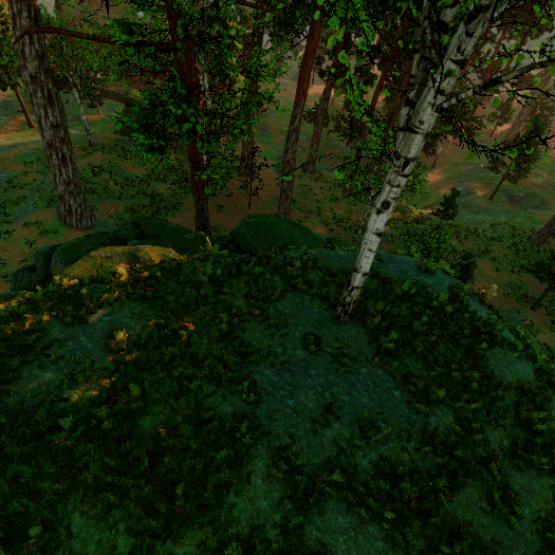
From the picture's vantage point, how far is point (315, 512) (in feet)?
18.6

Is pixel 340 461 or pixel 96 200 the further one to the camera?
pixel 96 200

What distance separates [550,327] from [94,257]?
25334 millimetres

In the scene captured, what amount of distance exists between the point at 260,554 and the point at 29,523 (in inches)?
137

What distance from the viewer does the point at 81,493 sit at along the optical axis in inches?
209

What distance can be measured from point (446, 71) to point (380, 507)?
297 inches

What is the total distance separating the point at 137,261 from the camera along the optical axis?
10.7m

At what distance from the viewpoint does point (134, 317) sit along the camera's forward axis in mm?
8014

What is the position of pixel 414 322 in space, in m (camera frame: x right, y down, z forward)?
(3.73, 1.25, 9.01)

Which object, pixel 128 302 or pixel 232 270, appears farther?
pixel 232 270

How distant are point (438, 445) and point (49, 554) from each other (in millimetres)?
7118

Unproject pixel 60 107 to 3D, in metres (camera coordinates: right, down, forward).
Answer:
(-11.53, -9.02, 18.86)

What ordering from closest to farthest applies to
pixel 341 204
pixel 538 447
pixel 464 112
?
pixel 538 447
pixel 341 204
pixel 464 112

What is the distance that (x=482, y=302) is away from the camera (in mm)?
11729

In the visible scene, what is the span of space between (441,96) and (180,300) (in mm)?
6894

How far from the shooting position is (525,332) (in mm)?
20048

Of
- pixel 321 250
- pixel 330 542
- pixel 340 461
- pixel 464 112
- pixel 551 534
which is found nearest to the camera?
pixel 330 542

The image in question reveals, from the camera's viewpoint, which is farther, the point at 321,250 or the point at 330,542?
the point at 321,250

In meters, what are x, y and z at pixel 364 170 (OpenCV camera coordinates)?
(6.04, -7.35, 23.67)

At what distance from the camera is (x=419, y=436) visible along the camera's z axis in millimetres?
7131

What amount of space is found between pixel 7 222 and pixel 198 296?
19364 mm

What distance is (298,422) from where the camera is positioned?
21.7ft

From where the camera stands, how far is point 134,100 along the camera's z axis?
1400 inches
